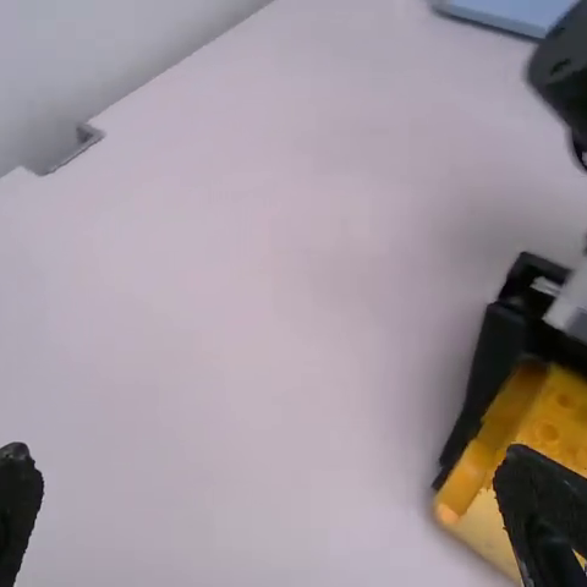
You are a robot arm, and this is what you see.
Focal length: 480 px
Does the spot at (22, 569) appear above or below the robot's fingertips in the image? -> below
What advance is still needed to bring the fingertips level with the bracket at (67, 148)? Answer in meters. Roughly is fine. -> about 0.35 m
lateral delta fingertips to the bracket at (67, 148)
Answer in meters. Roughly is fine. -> 0.17 m left
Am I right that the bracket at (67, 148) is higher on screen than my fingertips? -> yes
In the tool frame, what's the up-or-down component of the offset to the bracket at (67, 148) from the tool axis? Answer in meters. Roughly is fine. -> 0.01 m up
